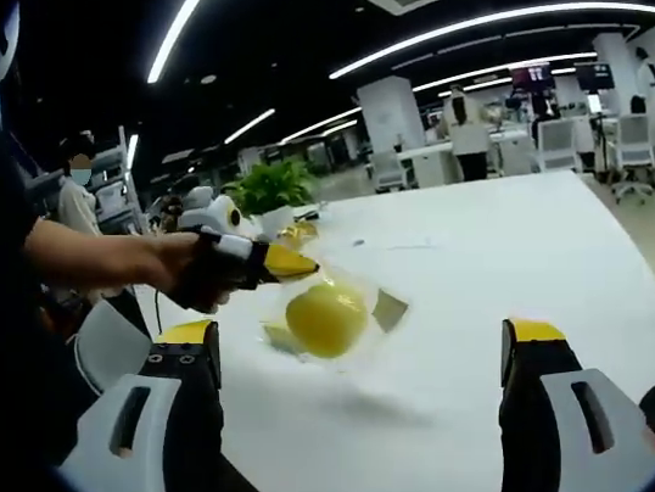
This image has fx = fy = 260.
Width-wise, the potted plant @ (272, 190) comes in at 31.3 centimeters.
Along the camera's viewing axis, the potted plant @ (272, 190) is 98.6 centimeters out.
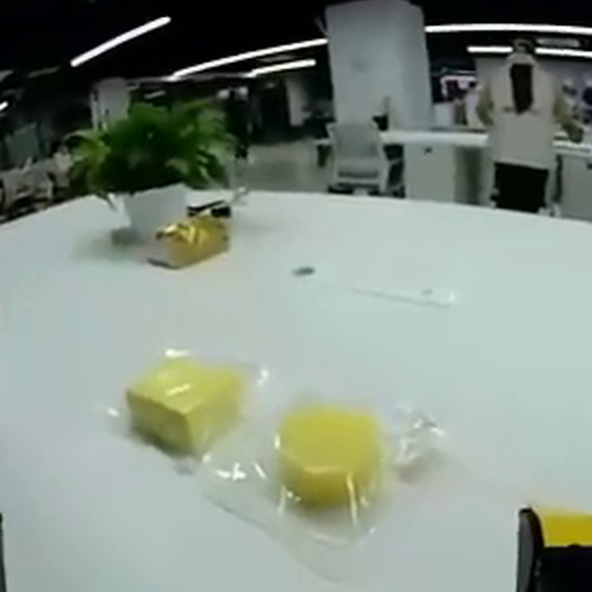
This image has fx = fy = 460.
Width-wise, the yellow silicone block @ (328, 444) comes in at 7.4 centimeters.
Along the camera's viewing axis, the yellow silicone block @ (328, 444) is 31.6 centimeters out.
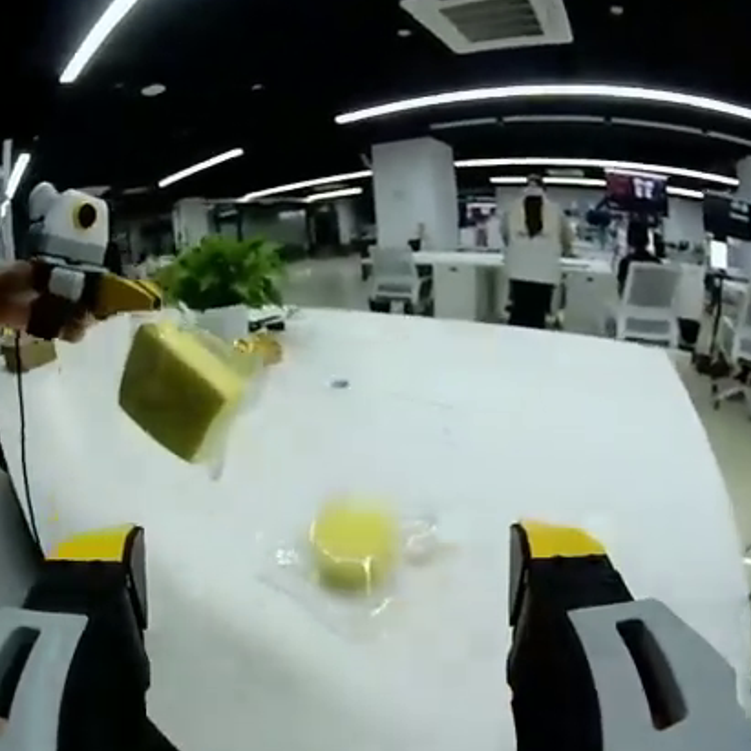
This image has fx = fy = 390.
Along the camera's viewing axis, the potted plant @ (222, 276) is 99.2 centimeters out.
